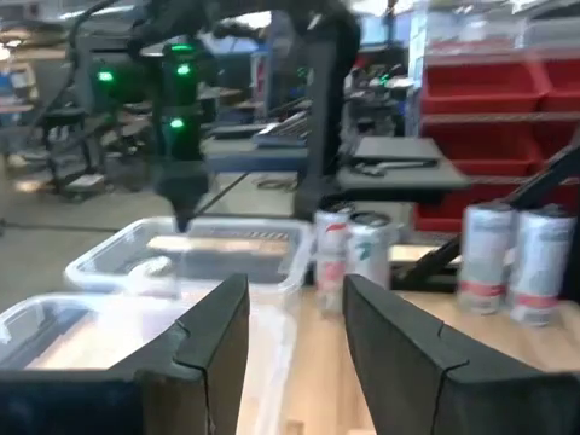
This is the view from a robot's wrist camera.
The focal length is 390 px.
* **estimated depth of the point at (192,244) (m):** 0.531
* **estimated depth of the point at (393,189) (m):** 1.029
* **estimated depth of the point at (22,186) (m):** 4.527
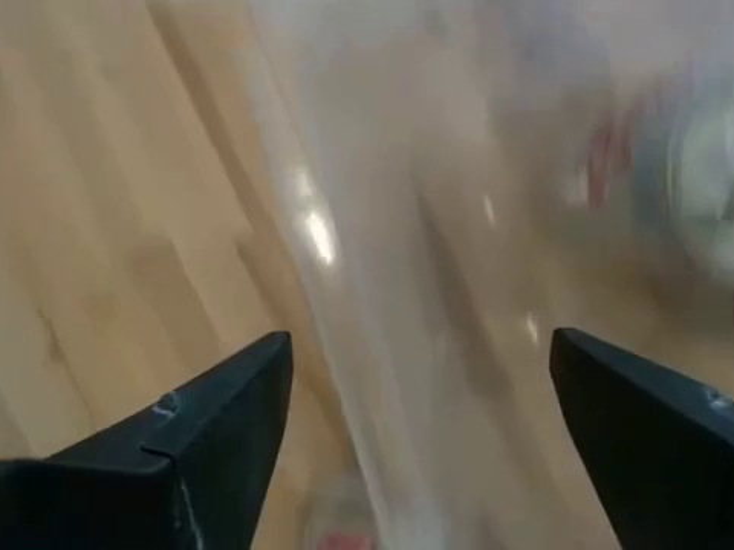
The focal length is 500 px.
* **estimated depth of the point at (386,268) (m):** 0.256
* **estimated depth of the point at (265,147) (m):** 0.256
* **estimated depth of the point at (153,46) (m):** 0.257
